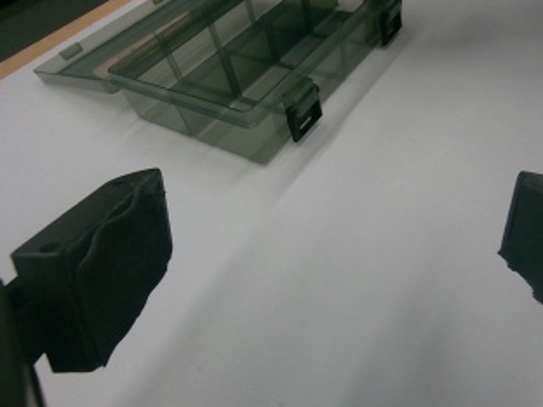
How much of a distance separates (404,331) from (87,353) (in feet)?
0.394

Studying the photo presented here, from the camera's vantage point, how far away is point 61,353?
0.073 m

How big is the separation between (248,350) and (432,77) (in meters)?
0.212

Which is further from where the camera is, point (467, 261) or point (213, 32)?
point (213, 32)

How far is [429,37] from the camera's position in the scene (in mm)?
283

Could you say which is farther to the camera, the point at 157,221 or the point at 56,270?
the point at 157,221

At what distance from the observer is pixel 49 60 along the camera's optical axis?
1.209 feet

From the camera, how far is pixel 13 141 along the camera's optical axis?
1.033 ft

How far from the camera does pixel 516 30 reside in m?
0.266

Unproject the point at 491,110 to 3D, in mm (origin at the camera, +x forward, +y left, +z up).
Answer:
(219, -135, 57)

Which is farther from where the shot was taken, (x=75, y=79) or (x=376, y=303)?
(x=75, y=79)

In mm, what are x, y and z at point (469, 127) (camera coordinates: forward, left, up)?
(213, -118, 45)

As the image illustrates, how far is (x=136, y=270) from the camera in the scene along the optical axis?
86 millimetres

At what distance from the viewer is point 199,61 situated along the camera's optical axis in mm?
322

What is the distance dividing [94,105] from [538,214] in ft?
1.086

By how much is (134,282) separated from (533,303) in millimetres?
151

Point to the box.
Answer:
(237, 65)

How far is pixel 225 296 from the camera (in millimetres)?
181
